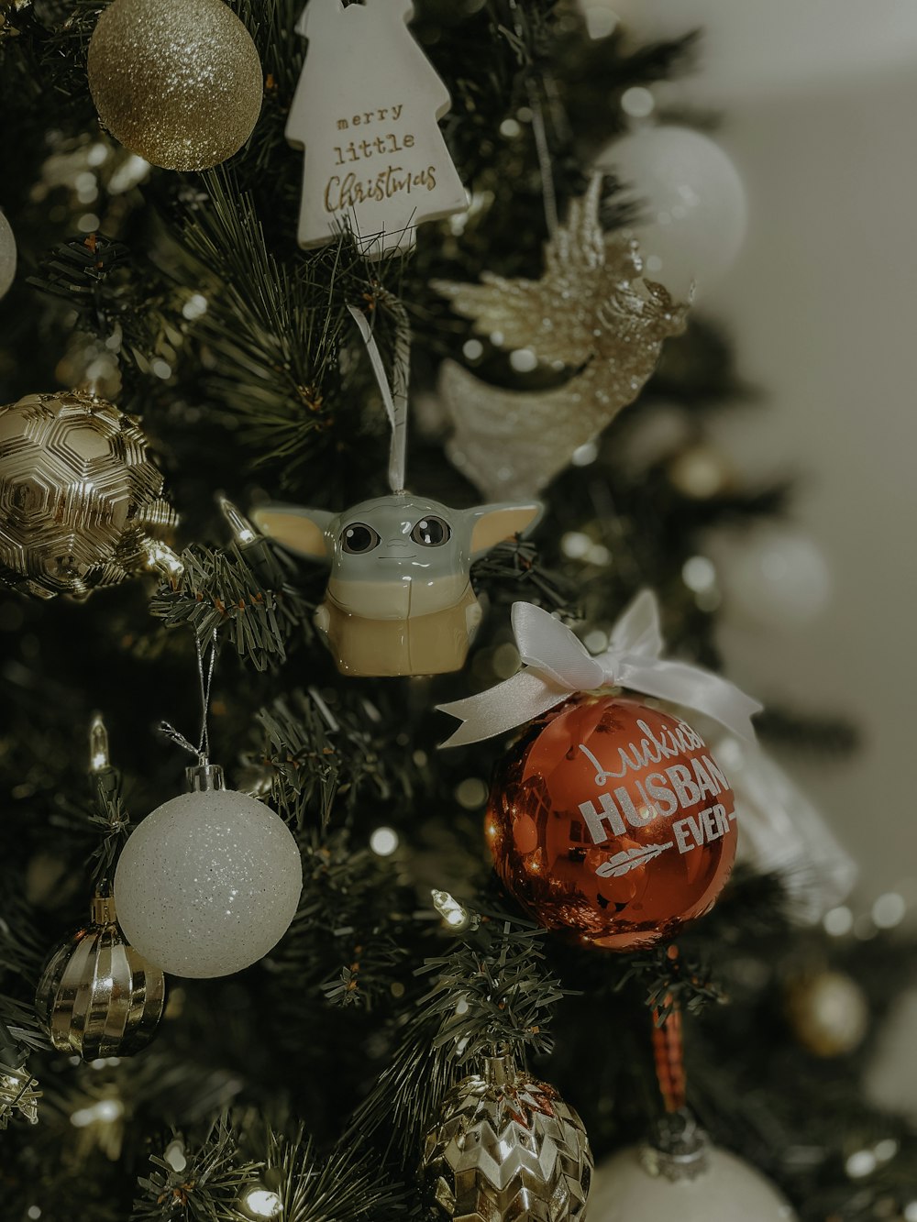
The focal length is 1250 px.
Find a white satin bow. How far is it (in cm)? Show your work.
Position in the image: (589, 674)
Edge pixels: (436, 705), (762, 705)
Apparent size = 762 - 436 = 326 px
Actual size: about 11.6 cm
Distance = focal length * actual size / apparent size = 1250 * 11.6 / 326 = 44.5 cm
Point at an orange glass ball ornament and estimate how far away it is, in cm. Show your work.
Position in the image: (613, 822)
Edge pixels: (530, 725), (691, 918)
Apparent size = sqrt((691 - 530)^2 + (918 - 725)^2) = 251 px
Actual size: about 8.3 cm
Distance = focal length * actual size / apparent size = 1250 * 8.3 / 251 = 41.3 cm
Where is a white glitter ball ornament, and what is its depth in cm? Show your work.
Position in the image: (208, 883)
Edge pixels: (154, 963), (262, 804)
Apparent size = sqrt((262 - 154)^2 + (963 - 804)^2) = 192 px
Actual size: about 5.9 cm
Distance = focal length * actual size / apparent size = 1250 * 5.9 / 192 = 38.4 cm
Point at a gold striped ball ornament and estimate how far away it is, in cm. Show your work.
Position in the image: (99, 991)
Edge pixels: (97, 894), (102, 1056)
Apparent size = sqrt((102 - 97)^2 + (1056 - 894)^2) = 162 px
Actual size: about 5.4 cm
Distance = focal length * actual size / apparent size = 1250 * 5.4 / 162 = 41.7 cm
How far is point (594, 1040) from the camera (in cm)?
53.6
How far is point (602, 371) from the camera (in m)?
0.507
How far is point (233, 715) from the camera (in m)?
0.500
